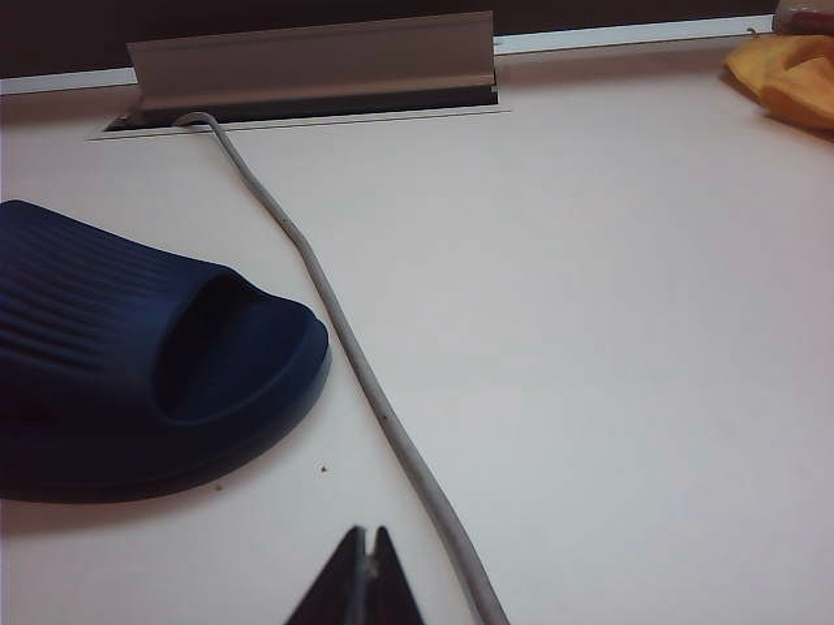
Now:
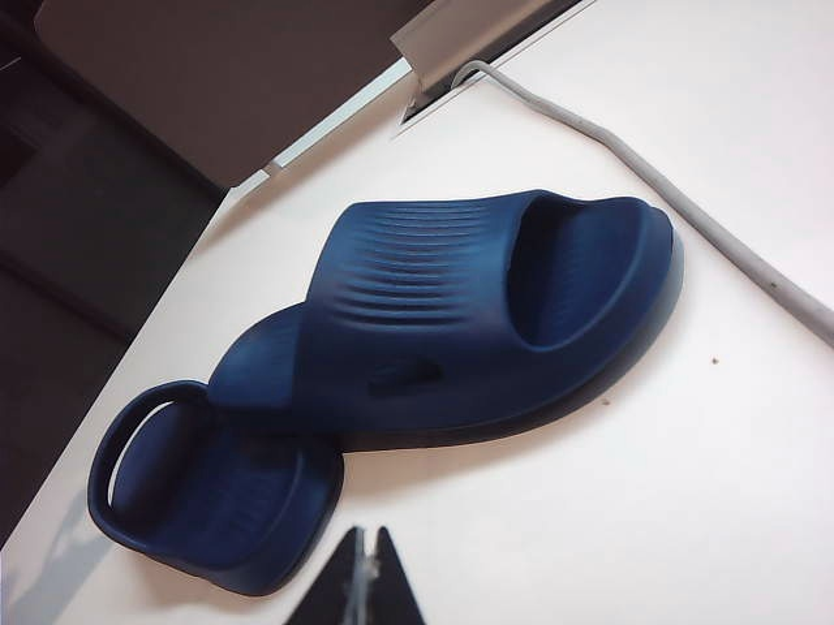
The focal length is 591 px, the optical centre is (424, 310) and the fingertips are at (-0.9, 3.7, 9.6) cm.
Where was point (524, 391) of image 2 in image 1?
[142, 459]
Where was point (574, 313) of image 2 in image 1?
[218, 394]
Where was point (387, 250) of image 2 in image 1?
[40, 268]
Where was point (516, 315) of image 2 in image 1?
[161, 381]
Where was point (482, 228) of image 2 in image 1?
[156, 283]
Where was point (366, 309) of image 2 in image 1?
out of view
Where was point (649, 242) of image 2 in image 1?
[306, 350]
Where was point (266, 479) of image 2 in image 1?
out of view
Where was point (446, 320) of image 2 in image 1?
[82, 365]
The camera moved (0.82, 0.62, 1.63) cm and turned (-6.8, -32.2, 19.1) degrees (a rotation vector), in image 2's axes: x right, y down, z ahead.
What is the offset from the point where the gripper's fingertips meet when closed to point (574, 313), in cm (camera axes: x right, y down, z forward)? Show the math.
Match in image 1: (218, 394)
Lens distortion: small
Corrected for the turn = (218, 394) rotated by (6.8, 32.2, -19.1) degrees = (581, 327)
Parallax in y = 327 − 313 = 14 px
Pixels from centre = 327 − 310 = 17 px
Depth = (focal length × move down − pixels from centre × move ahead) ÷ parallax = (591 × 0.62 − 17 × 1.63) ÷ 14 = (366.42 − 27.71) ÷ 14 = 338.71 ÷ 14 = 24.2 cm
Right of the camera = (x − centre x) × depth ÷ focal length = (574 − 424) × 24.2 ÷ 591 = 6.1 cm
Down from the camera = (y − centre y) × depth ÷ focal length = (313 − 310) × 24.2 ÷ 591 = 0.1 cm
From the fingertips = (right, down, depth) − fingertips = (6.1, 0.1, 24.2) − (-0.9, 3.7, 9.6) = (7.0, -3.6, 14.6) cm
If I closed now, would that point be between the fingertips? no
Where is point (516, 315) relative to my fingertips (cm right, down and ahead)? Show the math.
Match in image 1: (161, 381)
Lens distortion: small, but the parallax is too slight for a reliable depth
Depth by eye ≈ 24.3 cm
Right of the camera = (x − centre x) × depth ÷ focal length = (516 − 424) × 24.3 ÷ 591 = 3.8 cm
Down from the camera = (y − centre y) × depth ÷ focal length = (315 − 310) × 24.3 ÷ 591 = 0.2 cm
From the fingertips = (right, down, depth) − fingertips = (3.8, 0.2, 24.3) − (-0.9, 3.7, 9.6) = (4.7, -3.5, 14.7) cm
If I closed now, would that point be between the fingertips? no
